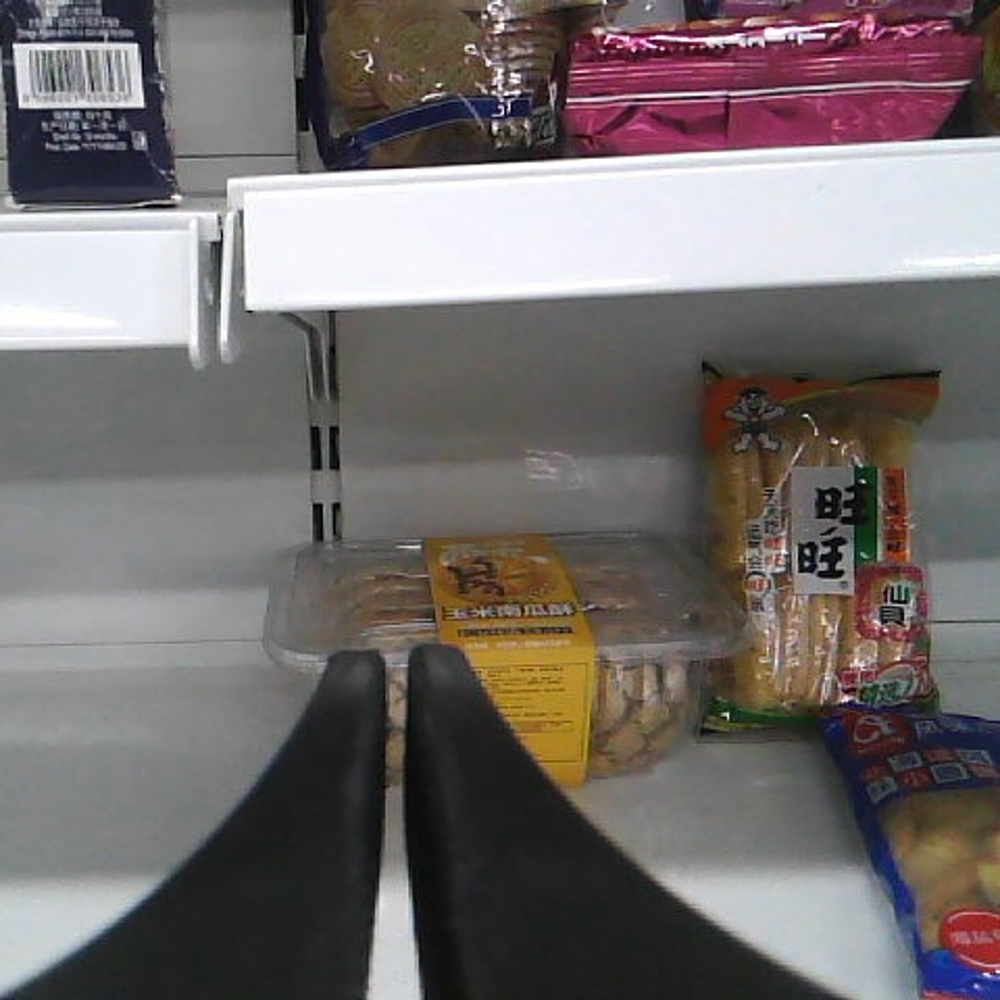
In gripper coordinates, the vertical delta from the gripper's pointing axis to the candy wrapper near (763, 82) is 0.067 m up.
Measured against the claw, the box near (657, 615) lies right.
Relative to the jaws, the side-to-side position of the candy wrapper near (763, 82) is 0.116 m to the right.
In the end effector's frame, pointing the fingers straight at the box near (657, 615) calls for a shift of 0.135 m to the right and 0.180 m down.
